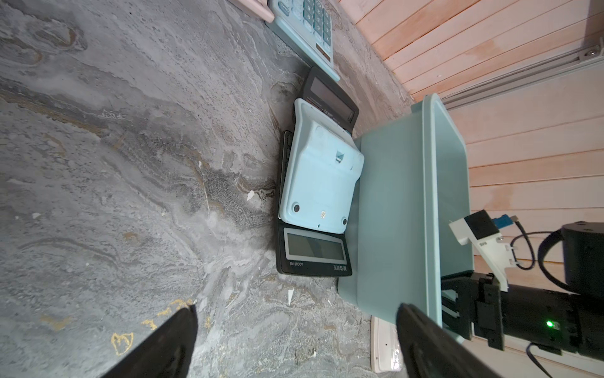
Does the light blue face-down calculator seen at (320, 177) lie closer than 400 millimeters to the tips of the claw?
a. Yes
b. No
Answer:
a
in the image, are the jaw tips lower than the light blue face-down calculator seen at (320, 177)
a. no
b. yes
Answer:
b
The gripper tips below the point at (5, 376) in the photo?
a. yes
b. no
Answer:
b
